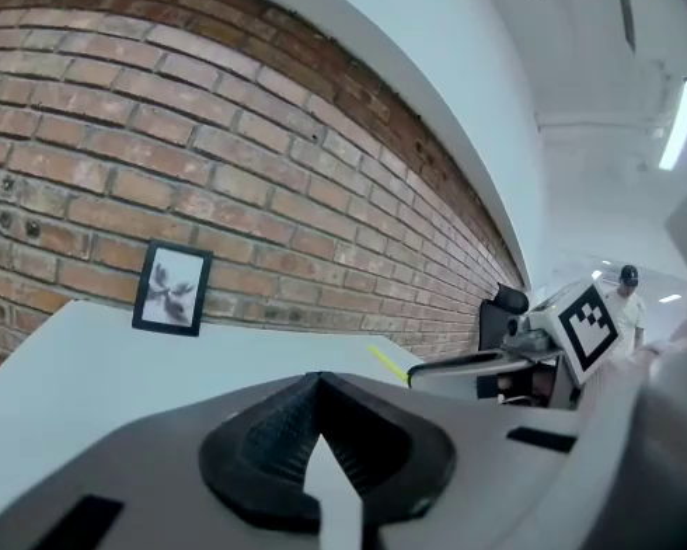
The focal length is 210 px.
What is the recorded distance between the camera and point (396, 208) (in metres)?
0.61

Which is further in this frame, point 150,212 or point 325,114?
point 325,114

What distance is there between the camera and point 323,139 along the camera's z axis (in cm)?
41.7

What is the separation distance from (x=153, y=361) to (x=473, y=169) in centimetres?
102.6

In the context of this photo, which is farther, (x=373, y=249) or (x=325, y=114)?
(x=373, y=249)

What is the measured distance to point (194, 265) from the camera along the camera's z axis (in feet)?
1.01

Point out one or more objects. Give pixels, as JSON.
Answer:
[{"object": "knife", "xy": [389, 358]}]

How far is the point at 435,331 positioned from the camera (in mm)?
970

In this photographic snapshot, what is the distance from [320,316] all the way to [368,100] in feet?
1.91

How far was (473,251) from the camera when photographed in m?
1.04

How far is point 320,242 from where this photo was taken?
0.48 meters

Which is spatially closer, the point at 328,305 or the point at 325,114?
the point at 325,114

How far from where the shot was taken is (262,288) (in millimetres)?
421

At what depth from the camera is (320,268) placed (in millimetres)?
496

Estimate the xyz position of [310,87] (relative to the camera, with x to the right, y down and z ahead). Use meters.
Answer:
(-0.060, -0.413, 0.364)

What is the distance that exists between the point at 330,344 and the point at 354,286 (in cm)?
16.6

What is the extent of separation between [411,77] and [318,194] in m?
0.38

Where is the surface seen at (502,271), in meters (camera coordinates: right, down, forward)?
(1.307, -0.015, 1.564)
